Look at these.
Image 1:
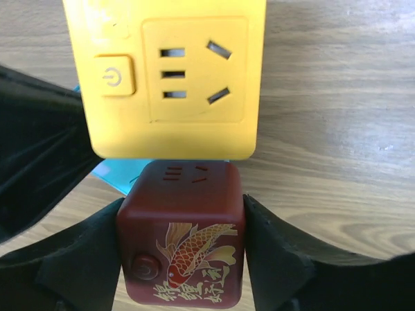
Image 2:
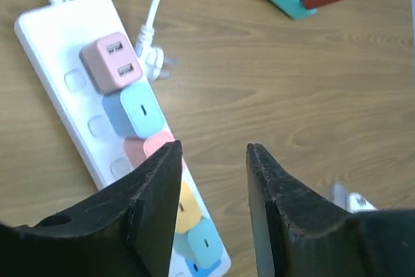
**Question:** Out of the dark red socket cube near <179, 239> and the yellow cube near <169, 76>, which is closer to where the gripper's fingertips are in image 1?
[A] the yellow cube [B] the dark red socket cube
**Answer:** [B] the dark red socket cube

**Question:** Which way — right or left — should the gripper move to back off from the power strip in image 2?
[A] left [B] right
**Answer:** [B] right

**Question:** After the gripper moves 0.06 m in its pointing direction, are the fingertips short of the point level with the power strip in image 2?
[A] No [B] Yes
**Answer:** [B] Yes

